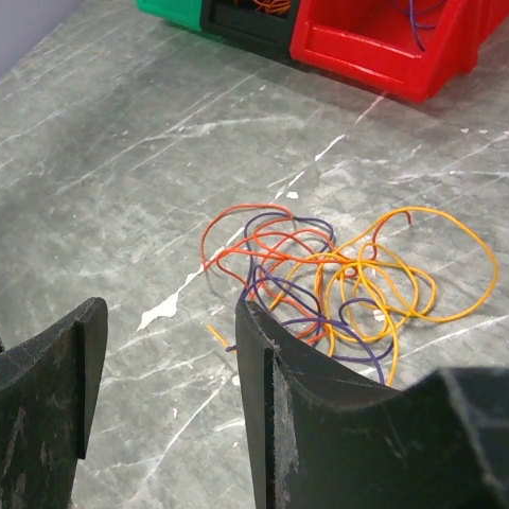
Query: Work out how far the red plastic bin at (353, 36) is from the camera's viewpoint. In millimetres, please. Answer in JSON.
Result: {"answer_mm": 332}
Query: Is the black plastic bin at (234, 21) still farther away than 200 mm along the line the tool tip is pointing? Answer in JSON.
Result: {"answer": true}
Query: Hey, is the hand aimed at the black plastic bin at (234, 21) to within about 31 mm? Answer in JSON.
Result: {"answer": false}
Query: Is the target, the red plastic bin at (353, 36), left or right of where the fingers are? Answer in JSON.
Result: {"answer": "right"}
